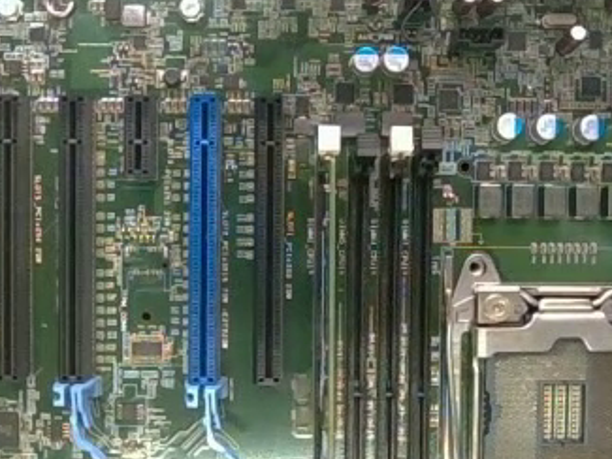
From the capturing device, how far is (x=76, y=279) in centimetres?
23.7

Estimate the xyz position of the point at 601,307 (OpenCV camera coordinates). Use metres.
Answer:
(0.096, 0.026, 0.241)

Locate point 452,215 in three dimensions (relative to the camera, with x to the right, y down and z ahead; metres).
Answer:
(0.048, -0.004, 0.243)

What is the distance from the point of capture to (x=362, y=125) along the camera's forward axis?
0.23 meters

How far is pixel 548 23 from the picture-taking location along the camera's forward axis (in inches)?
9.49

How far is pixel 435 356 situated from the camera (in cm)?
24.2

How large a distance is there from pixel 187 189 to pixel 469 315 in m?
0.10

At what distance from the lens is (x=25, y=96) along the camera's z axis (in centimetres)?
23.9

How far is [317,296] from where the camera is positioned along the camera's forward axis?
0.795 ft

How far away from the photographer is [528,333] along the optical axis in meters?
0.23

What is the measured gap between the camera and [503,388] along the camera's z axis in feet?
0.79

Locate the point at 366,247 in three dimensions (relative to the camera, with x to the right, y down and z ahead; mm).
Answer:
(19, 6, 241)

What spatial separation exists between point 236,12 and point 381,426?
0.470 ft

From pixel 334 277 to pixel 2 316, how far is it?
0.347 ft

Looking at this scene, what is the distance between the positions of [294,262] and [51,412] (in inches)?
3.71

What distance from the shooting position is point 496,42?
9.20 inches

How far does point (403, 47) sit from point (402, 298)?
3.14 inches

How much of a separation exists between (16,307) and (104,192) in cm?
4.7
